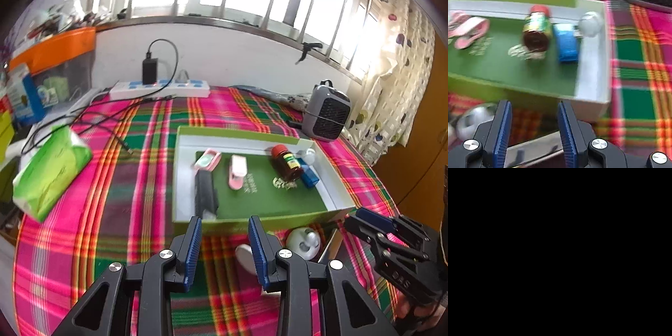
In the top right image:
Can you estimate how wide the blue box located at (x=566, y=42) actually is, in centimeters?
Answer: Around 2.4 centimeters, I'd say.
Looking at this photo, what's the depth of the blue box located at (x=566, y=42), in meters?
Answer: Around 0.216 meters.
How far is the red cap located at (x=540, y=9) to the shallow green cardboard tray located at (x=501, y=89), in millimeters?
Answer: Estimated: 116 millimeters.
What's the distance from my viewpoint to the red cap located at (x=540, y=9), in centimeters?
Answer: Its depth is about 23.5 centimeters.
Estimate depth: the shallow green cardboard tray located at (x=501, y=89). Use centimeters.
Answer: I'd say 16.2 centimeters.
